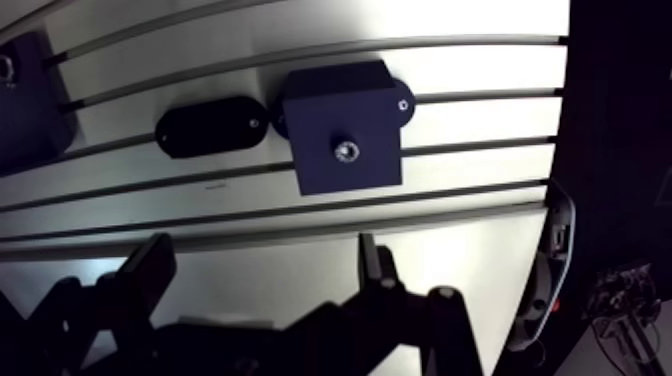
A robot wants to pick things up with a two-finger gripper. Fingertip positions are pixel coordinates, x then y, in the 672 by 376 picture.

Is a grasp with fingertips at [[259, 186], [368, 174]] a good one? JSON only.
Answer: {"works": false, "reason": "finger_hits_object"}

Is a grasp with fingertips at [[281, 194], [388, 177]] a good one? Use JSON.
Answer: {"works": false, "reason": "slips"}

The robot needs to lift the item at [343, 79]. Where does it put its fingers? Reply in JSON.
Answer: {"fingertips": [[283, 138], [406, 123]]}

